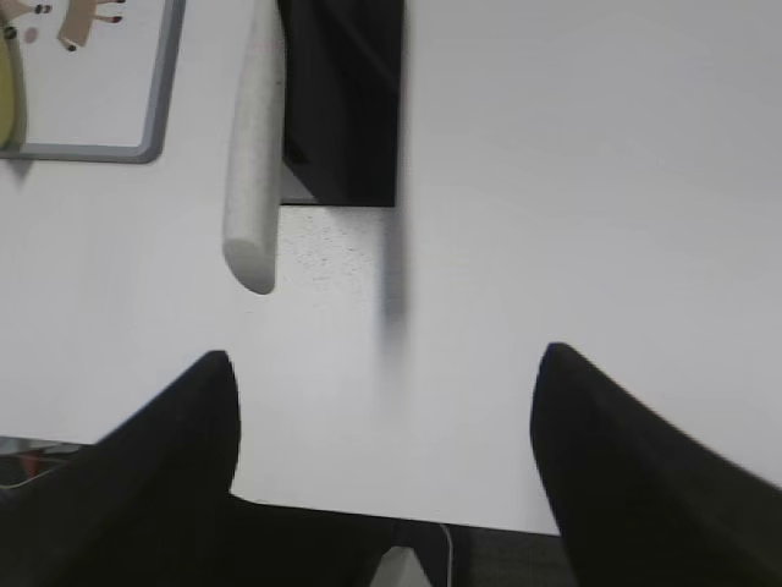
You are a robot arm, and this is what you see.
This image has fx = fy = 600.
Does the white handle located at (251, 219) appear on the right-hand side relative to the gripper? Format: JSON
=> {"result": false}
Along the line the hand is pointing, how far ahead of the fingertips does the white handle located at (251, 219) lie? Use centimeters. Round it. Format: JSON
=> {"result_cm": 12}
